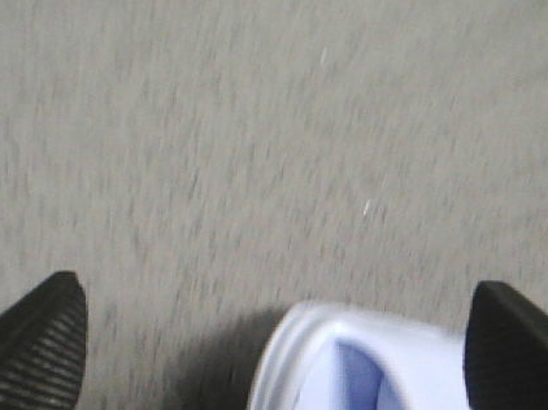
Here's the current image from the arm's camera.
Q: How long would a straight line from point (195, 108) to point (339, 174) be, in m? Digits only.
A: 0.079
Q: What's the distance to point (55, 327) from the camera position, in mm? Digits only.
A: 98
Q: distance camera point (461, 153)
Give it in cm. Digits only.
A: 38.0
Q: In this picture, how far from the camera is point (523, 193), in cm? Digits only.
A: 41.4
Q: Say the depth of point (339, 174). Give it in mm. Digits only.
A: 291
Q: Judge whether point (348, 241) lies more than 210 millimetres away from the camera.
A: Yes
